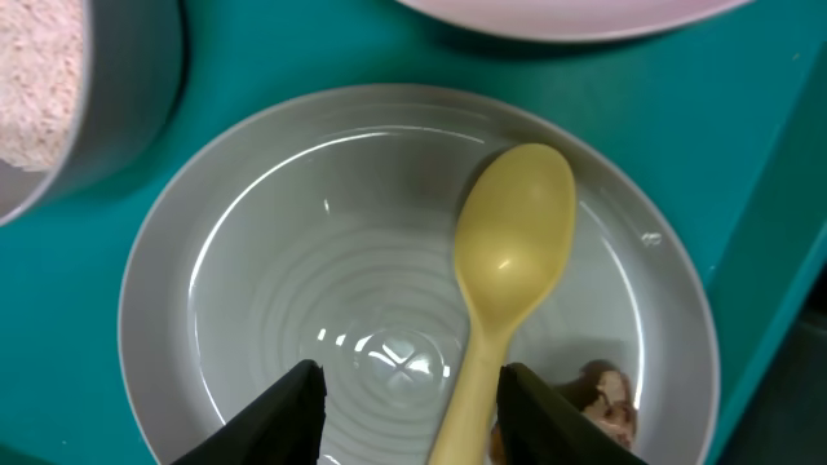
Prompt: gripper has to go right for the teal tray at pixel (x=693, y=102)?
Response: yes

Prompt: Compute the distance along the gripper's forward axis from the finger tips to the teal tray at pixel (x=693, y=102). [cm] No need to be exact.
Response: around 5 cm

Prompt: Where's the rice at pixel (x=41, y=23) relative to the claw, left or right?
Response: left

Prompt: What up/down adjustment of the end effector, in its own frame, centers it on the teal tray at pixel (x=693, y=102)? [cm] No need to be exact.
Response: up by 5 cm

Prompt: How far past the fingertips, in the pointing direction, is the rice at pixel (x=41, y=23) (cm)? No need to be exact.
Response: around 7 cm

